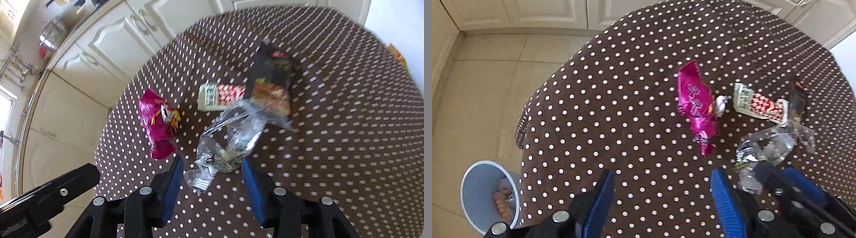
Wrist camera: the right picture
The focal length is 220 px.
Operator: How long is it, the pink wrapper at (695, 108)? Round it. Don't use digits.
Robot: Seven centimetres.
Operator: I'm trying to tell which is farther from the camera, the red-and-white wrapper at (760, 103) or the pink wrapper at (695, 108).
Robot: The red-and-white wrapper.
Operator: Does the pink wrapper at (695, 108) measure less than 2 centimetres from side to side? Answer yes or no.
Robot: No.
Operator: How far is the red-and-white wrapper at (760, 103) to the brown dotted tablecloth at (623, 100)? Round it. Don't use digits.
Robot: Sixteen centimetres.
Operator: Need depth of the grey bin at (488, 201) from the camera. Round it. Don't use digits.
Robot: Sixty centimetres.
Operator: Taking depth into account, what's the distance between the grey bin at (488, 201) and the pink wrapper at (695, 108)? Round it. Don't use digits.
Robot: Eighty-seven centimetres.
